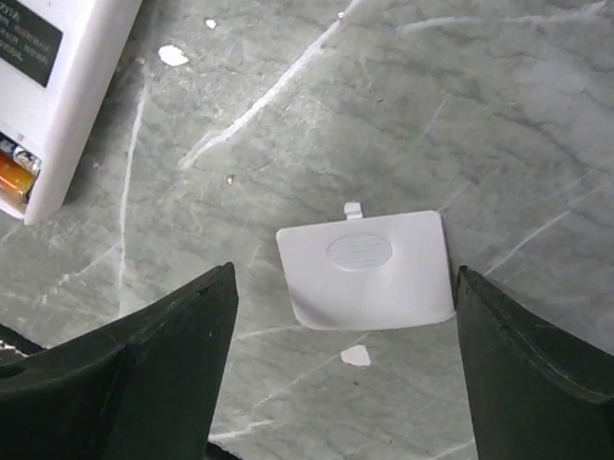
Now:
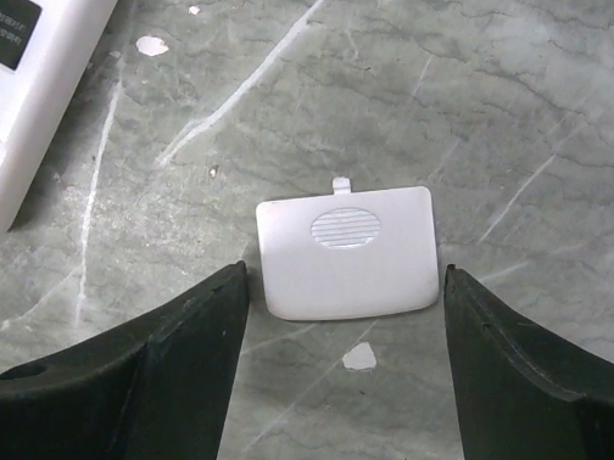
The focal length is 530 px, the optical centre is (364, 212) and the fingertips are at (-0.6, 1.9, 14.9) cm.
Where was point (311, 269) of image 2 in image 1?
[326, 287]
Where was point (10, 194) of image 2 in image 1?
[55, 185]
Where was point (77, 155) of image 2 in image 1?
[112, 149]
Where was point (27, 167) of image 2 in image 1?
[67, 163]
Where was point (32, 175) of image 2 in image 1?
[73, 169]
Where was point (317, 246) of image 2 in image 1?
[332, 268]
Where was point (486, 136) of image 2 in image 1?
[498, 182]
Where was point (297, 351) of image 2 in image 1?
[301, 341]
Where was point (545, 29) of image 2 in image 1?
[579, 78]
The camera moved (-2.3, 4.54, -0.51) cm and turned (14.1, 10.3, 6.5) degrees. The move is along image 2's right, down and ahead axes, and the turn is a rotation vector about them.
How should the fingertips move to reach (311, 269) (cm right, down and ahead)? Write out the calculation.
Match in image 1: (326, 287)
Lens distortion: small
With the camera's turn undone = (326, 287) rotated by (-14.1, -10.3, -6.5) degrees = (239, 442)
Shift in y = 442 − 269 = 173 px
Pixels from centre = 442 − 212 = 230 px
Depth = (focal length × move down − pixels from centre × move ahead) / shift = (530 × 4.54 − 230 × (-0.51)) / 173 = (2406.2 − (-117.3)) / 173 = 2523.5 / 173 = 14.6 cm
Right of the camera = (x − centre x) × depth / focal length = (311 − 364) × 14.6 / 530 = -1.5 cm
Down from the camera = (y − centre y) × depth / focal length = (269 − 212) × 14.6 / 530 = 1.6 cm
From the fingertips = (right, down, depth) − fingertips = (-1.5, 1.6, 14.6) − (-0.6, 1.9, 14.9) = (-0.9, -0.3, -0.3) cm
Would the fingertips close on that exact spot? yes
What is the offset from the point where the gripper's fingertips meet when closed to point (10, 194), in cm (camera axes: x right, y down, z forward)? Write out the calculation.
Match in image 1: (55, 185)
Lens distortion: small
With the camera's turn undone = (55, 185) rotated by (-14.1, -10.3, -6.5) degrees = (-95, 370)
Shift in y = 370 − 194 = 176 px
Pixels from centre = 370 − 212 = 158 px
Depth = (focal length × move down − pixels from centre × move ahead) / shift = (530 × 4.54 − 158 × (-0.51)) / 176 = (2406.2 − (-80.58)) / 176 = 2486.78 / 176 = 14.1 cm
Right of the camera = (x − centre x) × depth / focal length = (10 − 364) × 14.1 / 530 = -9.4 cm
Down from the camera = (y − centre y) × depth / focal length = (194 − 212) × 14.1 / 530 = -0.5 cm
From the fingertips = (right, down, depth) − fingertips = (-9.4, -0.5, 14.1) − (-0.6, 1.9, 14.9) = (-8.8, -2.4, -0.8) cm
Would the fingertips close on that exact spot? no
